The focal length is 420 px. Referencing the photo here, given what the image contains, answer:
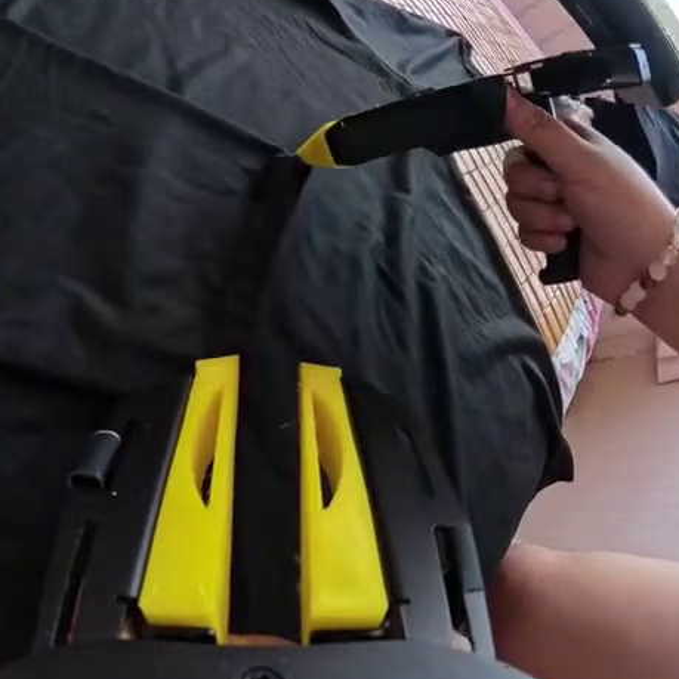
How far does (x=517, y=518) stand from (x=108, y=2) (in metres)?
0.541

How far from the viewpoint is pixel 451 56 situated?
0.498 m

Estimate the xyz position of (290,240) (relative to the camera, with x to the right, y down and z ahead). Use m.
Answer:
(-0.027, -0.058, 0.237)

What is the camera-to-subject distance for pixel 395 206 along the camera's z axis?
0.303 meters

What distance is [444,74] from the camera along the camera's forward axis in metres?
0.468

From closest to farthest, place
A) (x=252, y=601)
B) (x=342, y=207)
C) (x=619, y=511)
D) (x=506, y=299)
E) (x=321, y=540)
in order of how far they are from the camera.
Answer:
(x=321, y=540), (x=252, y=601), (x=342, y=207), (x=506, y=299), (x=619, y=511)

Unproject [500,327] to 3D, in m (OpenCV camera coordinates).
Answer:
(0.146, -0.011, 0.363)

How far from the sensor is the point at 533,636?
357mm

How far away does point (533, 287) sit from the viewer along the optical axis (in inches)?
17.47

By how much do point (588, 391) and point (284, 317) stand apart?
1932 mm

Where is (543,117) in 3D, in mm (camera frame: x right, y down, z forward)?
(101, -106, 174)

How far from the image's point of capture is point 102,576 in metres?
0.056

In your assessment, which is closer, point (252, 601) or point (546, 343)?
point (252, 601)

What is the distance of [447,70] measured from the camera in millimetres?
478

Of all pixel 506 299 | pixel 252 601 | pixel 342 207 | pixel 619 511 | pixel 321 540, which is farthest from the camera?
pixel 619 511

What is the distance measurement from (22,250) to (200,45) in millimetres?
211

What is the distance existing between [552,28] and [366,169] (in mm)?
1654

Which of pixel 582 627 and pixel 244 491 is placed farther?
pixel 582 627

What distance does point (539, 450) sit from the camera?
0.382 metres

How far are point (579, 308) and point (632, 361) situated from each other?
1.580m

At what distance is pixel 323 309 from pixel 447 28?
53.4 centimetres

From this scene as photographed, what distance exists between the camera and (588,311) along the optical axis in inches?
22.13

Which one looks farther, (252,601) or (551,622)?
(551,622)
